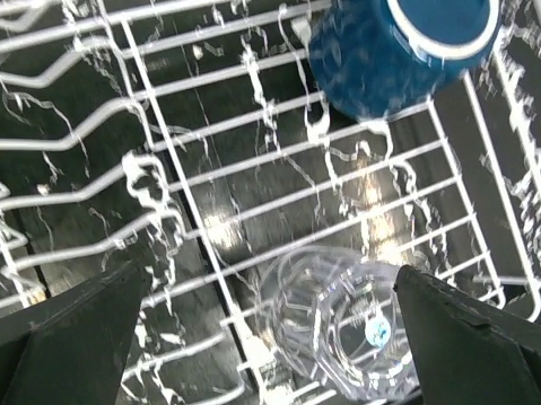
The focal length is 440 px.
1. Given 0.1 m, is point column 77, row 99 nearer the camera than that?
No
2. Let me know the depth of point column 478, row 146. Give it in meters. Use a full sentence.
From the viewpoint of this photo, point column 478, row 146 is 0.354 m away.
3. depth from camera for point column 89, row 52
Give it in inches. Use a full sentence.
Measured from the camera, point column 89, row 52 is 11.4 in away.
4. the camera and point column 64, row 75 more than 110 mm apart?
Yes
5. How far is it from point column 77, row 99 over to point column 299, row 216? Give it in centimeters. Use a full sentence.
The Euclidean distance from point column 77, row 99 to point column 299, row 216 measures 16.6 cm.
